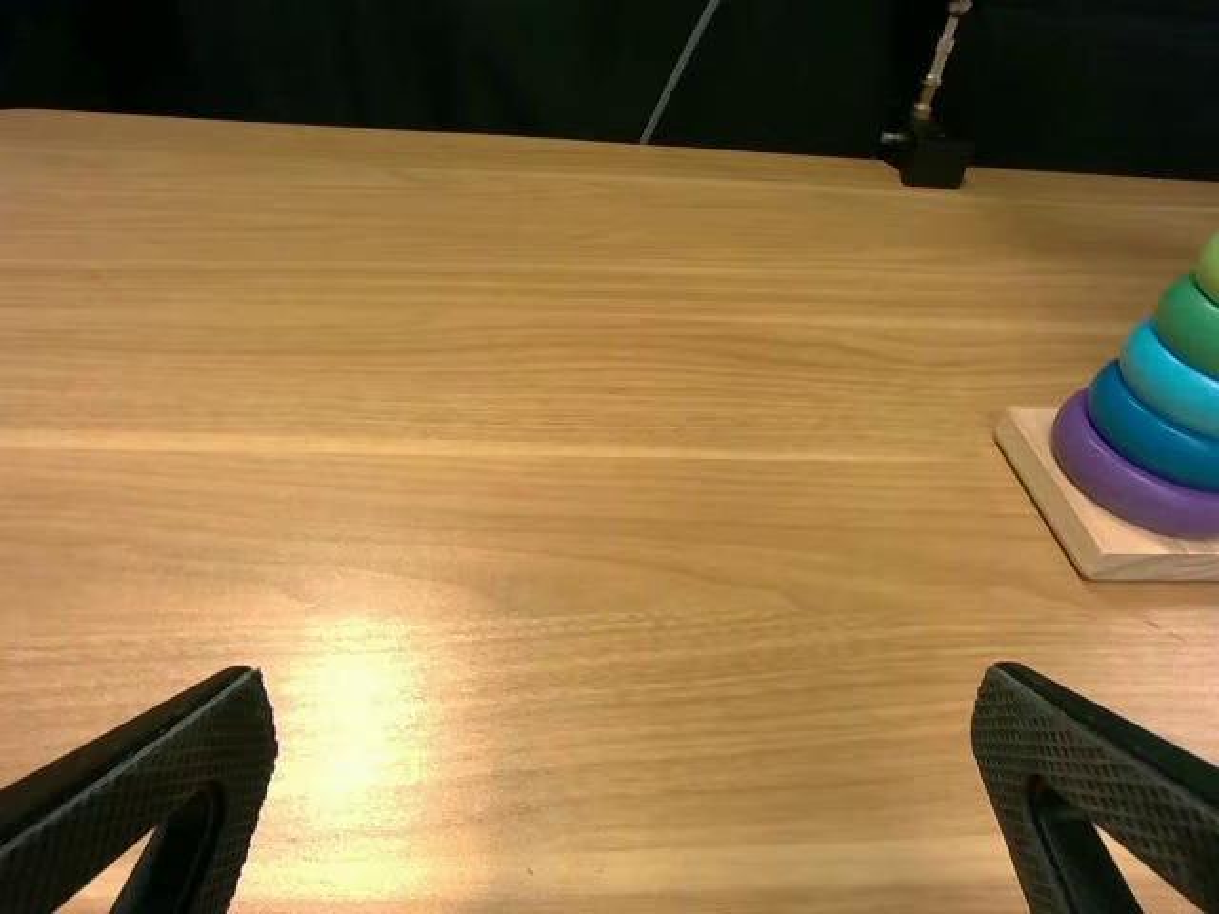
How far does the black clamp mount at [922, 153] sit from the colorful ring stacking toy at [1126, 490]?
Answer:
14.3 inches
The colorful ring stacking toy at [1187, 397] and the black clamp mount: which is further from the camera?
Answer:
the black clamp mount
